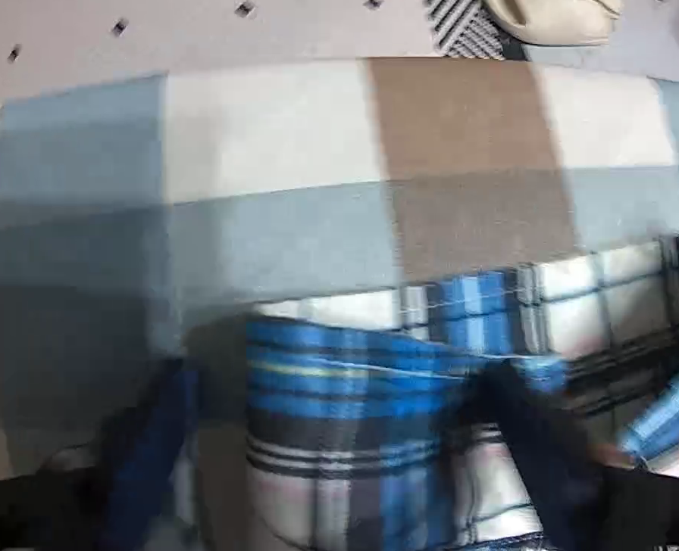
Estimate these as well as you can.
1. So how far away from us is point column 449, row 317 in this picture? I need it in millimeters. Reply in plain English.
The depth is 105 millimetres.
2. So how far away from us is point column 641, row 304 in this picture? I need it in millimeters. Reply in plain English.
The depth is 111 millimetres.
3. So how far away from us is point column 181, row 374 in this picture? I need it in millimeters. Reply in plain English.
The depth is 89 millimetres.
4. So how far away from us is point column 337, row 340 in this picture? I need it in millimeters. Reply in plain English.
The depth is 95 millimetres.
